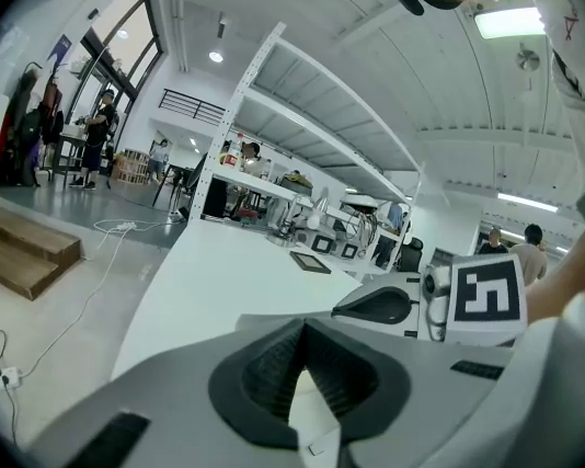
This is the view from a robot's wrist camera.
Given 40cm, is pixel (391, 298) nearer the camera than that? Yep
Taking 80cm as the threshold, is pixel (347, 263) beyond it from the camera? Yep
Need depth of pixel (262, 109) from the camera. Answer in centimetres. Roughly 78.3cm
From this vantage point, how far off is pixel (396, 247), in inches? Roughly 66.6in
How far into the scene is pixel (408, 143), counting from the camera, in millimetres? Roughly 2188mm
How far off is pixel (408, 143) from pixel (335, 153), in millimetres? Roughly 2123mm
